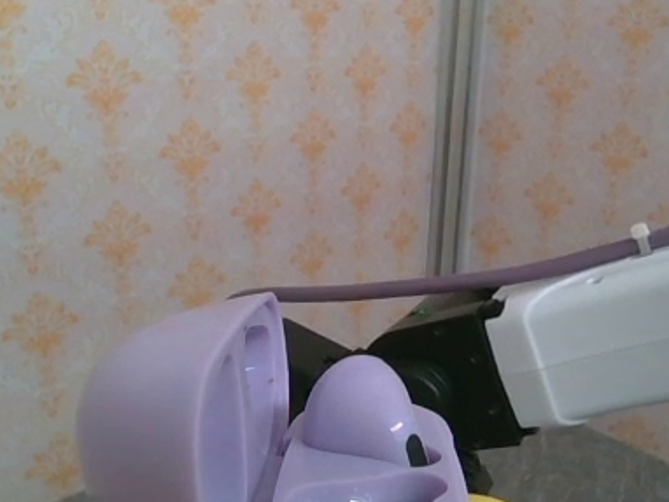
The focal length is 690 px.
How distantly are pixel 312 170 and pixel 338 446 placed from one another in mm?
639

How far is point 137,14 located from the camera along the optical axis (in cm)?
54.5

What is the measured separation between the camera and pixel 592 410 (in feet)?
0.821

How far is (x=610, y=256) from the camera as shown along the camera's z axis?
0.839ft

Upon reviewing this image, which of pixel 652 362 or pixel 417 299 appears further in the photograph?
pixel 417 299

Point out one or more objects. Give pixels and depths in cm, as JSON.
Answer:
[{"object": "lid", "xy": [183, 438], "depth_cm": 5.3}]

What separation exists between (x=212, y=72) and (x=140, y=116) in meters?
0.077

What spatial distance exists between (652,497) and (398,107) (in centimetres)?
47.0

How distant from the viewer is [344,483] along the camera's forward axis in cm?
6.8

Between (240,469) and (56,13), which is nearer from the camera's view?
(240,469)

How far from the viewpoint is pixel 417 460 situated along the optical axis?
7.6 cm

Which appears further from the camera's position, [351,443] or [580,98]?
[580,98]

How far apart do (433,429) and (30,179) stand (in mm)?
499

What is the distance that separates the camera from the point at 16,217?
0.515 meters

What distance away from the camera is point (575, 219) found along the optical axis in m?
0.743

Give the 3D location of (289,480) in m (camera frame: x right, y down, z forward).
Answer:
(-0.004, 0.023, 0.069)

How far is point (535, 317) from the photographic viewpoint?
251 mm

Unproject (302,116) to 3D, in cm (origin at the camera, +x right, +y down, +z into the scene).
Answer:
(-3.1, -13.1, 68.0)
